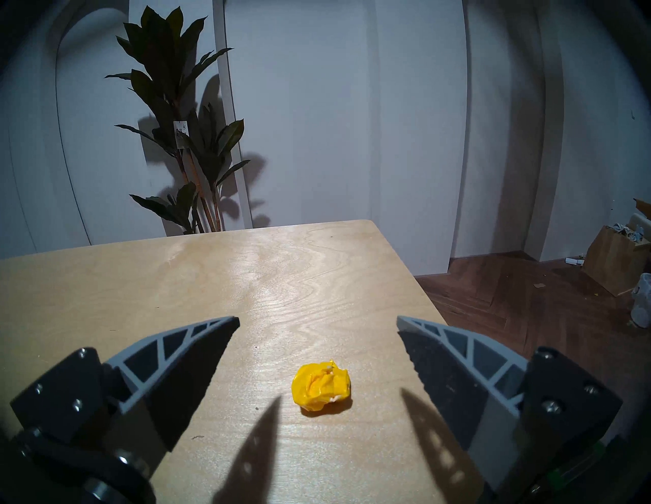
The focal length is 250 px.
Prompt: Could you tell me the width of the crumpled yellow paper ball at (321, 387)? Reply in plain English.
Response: The crumpled yellow paper ball at (321, 387) measures 2.5 cm across.

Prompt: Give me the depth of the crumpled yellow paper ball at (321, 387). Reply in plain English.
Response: In camera coordinates, the crumpled yellow paper ball at (321, 387) has a depth of 13.8 cm.

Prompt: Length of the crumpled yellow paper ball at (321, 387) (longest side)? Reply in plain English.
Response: Tip to tip, the crumpled yellow paper ball at (321, 387) measures about 3.6 cm.

